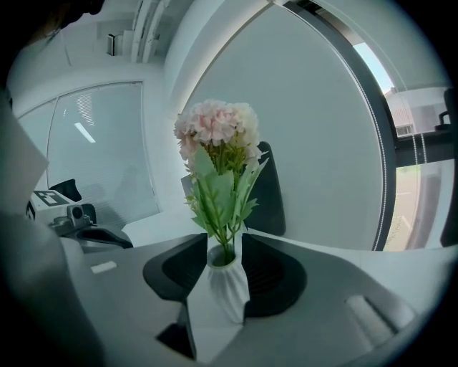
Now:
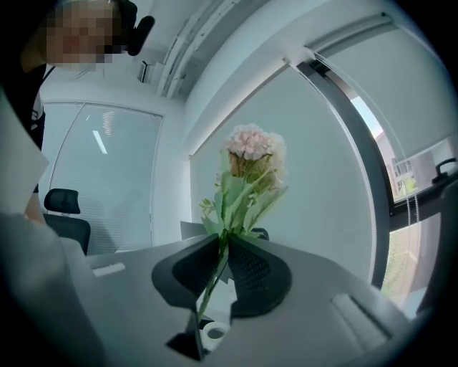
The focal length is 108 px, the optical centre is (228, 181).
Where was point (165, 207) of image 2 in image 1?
[164, 171]
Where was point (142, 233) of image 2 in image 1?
[146, 202]
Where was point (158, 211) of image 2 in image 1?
[157, 176]
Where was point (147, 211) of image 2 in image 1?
[147, 179]
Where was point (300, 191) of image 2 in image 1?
[299, 116]
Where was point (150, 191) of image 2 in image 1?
[145, 158]
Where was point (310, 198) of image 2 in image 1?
[311, 122]
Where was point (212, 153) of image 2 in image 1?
[201, 102]
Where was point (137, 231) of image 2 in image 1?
[141, 202]
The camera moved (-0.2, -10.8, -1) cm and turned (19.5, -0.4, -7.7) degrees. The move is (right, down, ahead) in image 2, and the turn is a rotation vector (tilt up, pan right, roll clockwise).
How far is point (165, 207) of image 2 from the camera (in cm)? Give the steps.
In image 1: (164, 171)
Lens distortion: too large to triangulate
Depth ≈ 96.5 cm
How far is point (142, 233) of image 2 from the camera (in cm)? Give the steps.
In image 1: (146, 202)
Lens distortion: too large to triangulate
Depth ≈ 78.5 cm
